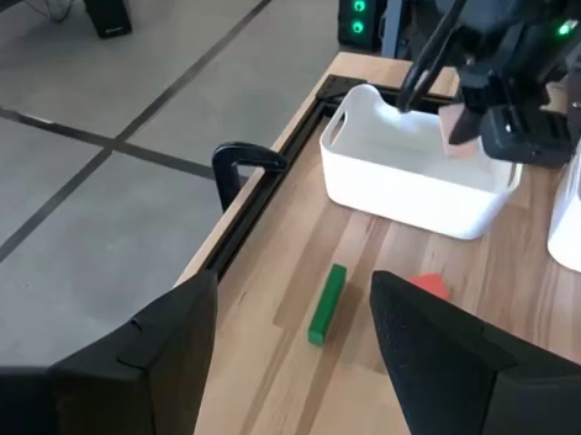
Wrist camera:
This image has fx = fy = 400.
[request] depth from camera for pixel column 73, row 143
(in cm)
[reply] 210.7 cm from the camera.
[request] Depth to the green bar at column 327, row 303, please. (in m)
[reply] It's 0.374 m away.
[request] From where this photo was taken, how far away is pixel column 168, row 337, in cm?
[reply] Maybe 6.7 cm.
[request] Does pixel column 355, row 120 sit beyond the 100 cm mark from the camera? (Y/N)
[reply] N
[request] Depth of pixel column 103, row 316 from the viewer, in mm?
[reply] About 1388 mm from the camera.
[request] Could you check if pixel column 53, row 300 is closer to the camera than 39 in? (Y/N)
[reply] N
